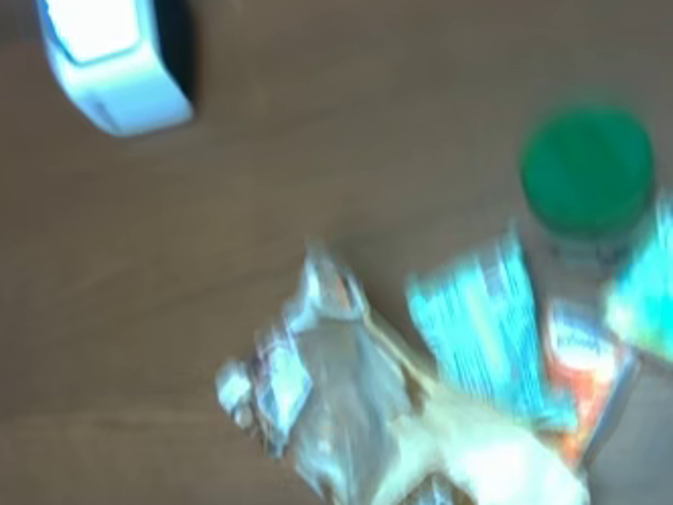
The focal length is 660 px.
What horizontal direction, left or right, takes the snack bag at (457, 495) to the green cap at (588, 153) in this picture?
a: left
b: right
b
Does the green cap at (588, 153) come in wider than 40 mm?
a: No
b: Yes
b
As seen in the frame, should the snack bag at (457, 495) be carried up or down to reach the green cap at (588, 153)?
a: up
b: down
a
